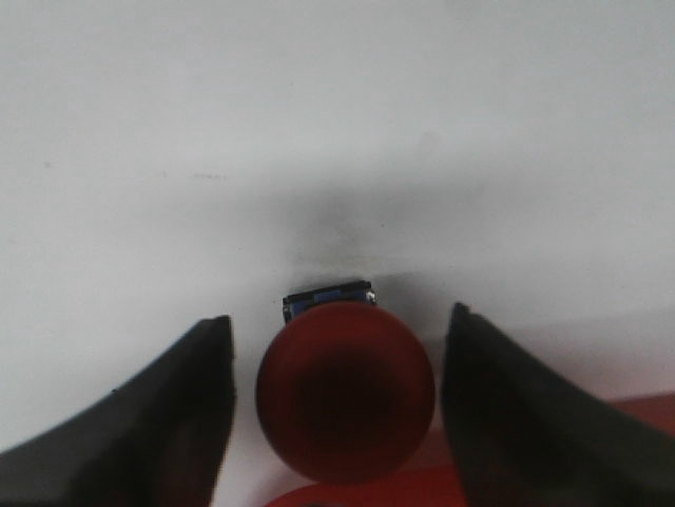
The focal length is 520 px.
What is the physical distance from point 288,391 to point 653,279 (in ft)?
0.512

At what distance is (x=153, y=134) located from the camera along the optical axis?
0.631 ft

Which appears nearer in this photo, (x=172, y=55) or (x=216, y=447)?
(x=216, y=447)

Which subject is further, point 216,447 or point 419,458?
point 419,458

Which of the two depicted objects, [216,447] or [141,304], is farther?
[141,304]

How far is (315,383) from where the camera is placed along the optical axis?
113mm

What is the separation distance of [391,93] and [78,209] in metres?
0.123

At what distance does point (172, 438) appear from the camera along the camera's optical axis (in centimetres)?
8.7

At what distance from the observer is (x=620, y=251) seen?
0.198 meters

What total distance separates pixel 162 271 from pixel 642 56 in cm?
20.1

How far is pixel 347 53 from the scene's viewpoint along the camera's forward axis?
0.198m

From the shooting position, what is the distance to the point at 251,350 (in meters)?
0.190

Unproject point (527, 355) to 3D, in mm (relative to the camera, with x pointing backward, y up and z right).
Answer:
(-96, -23, 35)

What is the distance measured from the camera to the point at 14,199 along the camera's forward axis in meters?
0.188

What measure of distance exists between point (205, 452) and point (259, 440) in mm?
92

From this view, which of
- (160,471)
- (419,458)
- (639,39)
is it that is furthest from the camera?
(639,39)

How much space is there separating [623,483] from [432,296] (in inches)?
5.24

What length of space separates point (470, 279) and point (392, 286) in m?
0.030

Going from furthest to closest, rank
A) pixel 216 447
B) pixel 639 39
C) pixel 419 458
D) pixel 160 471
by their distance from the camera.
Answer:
pixel 639 39
pixel 419 458
pixel 216 447
pixel 160 471

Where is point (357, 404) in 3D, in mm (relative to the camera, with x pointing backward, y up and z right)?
(-112, -38, 4)

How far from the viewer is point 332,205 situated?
0.637 feet

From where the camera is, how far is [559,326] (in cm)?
19.5

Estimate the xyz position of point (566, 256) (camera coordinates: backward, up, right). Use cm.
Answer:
(-19.7, -1.0, 8.7)
